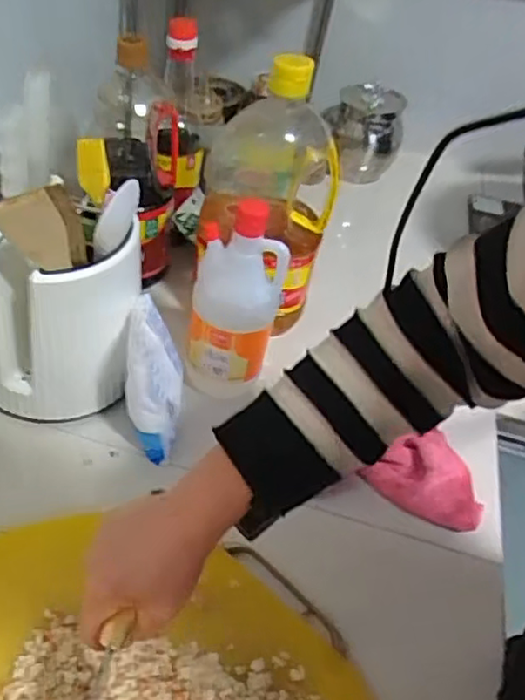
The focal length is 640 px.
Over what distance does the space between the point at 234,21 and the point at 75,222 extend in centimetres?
75.5

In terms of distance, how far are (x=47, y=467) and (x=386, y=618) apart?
348 mm

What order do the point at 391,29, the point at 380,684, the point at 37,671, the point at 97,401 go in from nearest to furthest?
the point at 37,671 → the point at 380,684 → the point at 97,401 → the point at 391,29

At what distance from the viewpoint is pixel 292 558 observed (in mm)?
595

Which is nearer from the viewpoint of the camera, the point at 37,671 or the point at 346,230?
the point at 37,671

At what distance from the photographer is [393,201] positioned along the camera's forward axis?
47.32 inches

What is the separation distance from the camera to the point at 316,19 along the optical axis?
3.770ft

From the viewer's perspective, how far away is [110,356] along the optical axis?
2.123 feet

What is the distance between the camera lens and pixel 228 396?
29.26 inches

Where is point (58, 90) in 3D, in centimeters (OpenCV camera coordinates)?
(-41.6, -52.4, 127.3)

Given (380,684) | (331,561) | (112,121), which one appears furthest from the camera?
(112,121)

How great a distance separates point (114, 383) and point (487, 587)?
406 millimetres

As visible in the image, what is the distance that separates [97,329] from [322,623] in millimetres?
337

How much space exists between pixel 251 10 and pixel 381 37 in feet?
0.772

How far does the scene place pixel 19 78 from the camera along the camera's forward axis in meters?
1.221

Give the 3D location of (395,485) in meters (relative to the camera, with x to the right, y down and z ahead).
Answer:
(0.126, 0.135, 0.666)

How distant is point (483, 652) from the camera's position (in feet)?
1.920

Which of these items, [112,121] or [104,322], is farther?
[112,121]

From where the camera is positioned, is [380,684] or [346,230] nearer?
[380,684]

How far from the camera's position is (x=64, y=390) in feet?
2.103

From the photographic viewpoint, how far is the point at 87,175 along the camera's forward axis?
621 millimetres

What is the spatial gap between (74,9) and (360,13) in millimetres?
476

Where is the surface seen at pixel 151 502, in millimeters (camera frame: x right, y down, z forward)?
(-75, 102, 419)
